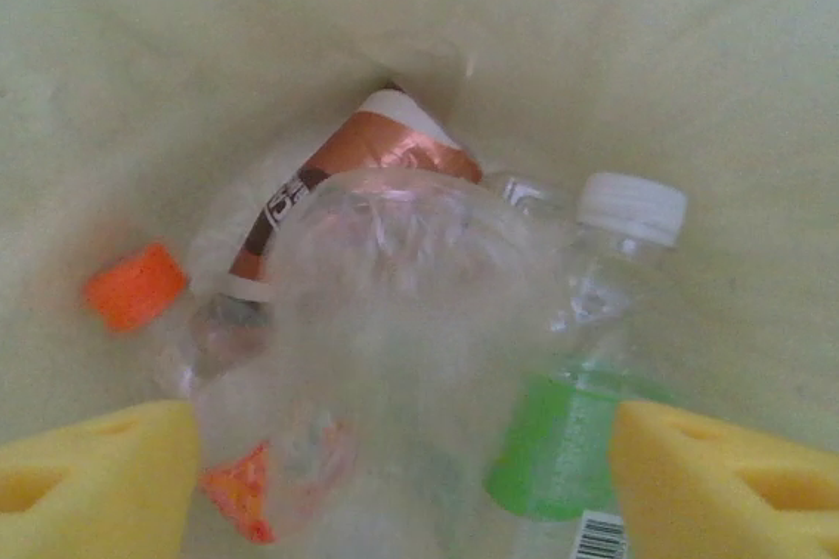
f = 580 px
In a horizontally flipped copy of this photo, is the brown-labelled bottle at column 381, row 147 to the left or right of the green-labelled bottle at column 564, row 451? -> right
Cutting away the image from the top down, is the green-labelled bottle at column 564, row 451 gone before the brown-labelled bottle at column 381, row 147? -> no
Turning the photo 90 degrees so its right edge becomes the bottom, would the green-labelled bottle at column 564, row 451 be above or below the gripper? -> below
